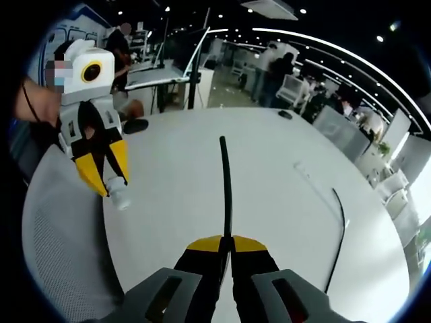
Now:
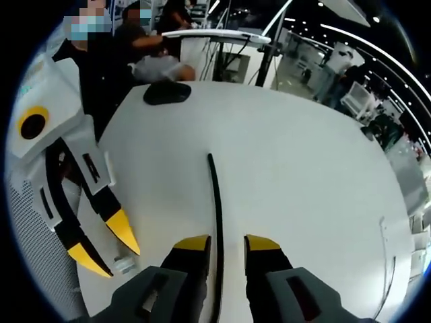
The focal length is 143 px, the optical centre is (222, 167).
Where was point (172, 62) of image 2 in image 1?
[122, 99]
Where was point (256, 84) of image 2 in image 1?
[189, 108]
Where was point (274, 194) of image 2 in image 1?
[196, 159]
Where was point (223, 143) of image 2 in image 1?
[169, 145]
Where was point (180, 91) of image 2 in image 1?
[140, 124]
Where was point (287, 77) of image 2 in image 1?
[225, 86]
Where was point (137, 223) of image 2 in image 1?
[138, 182]
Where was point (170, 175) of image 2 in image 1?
[148, 161]
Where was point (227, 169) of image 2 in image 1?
[172, 154]
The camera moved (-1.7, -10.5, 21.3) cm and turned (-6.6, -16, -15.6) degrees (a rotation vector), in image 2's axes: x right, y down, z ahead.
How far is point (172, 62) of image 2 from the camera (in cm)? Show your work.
Same point in image 1: (122, 99)
Lens distortion: too large to triangulate
Estimated depth ≈ 78.6 cm
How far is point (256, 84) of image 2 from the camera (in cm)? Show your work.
Same point in image 1: (189, 108)
Lens distortion: too large to triangulate
Estimated depth ≈ 49.0 cm
